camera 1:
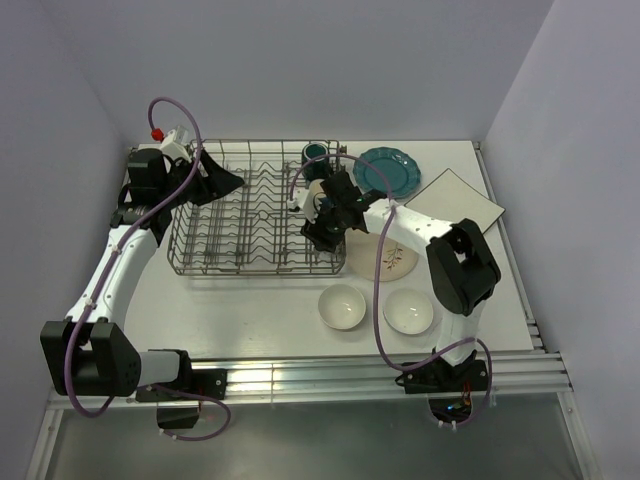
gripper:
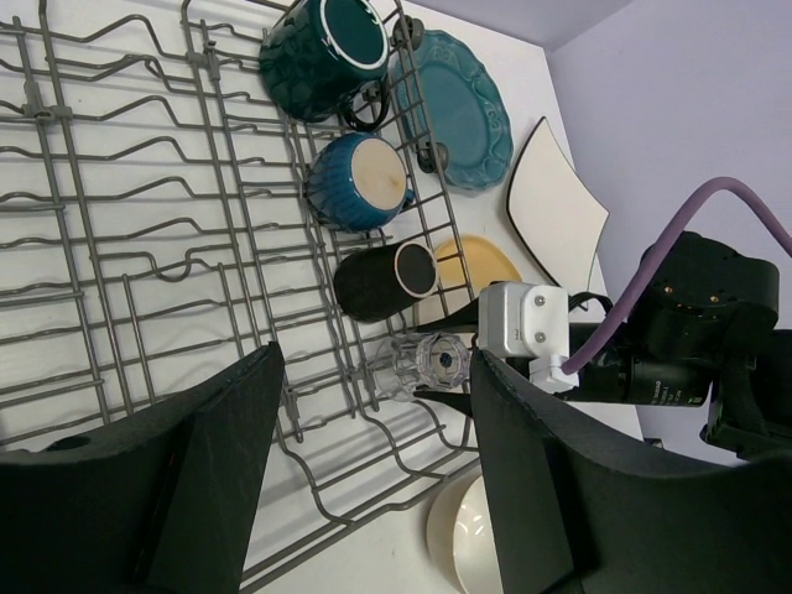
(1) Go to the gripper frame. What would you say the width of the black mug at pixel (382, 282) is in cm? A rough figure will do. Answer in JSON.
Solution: {"answer_cm": 6}
